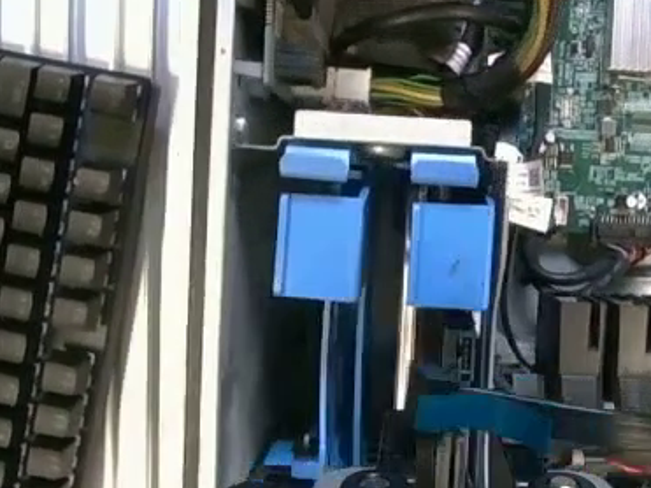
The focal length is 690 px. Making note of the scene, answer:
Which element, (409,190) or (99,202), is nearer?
(409,190)

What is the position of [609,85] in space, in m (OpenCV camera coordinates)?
(0.127, -0.071, 0.295)

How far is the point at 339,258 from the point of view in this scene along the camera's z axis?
0.573 feet

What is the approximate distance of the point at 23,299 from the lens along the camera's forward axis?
31.6 centimetres

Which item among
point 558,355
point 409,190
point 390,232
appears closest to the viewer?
point 409,190

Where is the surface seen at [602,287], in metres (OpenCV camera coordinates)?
(0.121, 0.019, 0.291)

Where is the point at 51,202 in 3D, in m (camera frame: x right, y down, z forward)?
(-0.118, -0.018, 0.314)

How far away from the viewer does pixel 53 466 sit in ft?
1.053

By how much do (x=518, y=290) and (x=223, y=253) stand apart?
18.4cm

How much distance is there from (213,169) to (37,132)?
0.584 feet

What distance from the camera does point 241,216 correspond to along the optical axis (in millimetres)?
182

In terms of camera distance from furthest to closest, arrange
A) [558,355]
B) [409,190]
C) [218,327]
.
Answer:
1. [558,355]
2. [409,190]
3. [218,327]

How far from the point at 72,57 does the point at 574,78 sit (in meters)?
0.238

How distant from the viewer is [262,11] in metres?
0.193

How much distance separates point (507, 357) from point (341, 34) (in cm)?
16.6

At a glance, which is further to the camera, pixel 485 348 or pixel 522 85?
pixel 522 85

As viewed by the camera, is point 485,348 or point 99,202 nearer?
point 485,348

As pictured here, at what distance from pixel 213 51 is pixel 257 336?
0.306 feet

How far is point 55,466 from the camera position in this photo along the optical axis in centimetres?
32.1

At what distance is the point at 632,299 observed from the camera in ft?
0.812

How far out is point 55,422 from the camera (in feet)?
1.045

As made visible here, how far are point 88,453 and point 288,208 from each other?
8.63 inches

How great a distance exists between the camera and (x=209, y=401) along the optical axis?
16.6cm
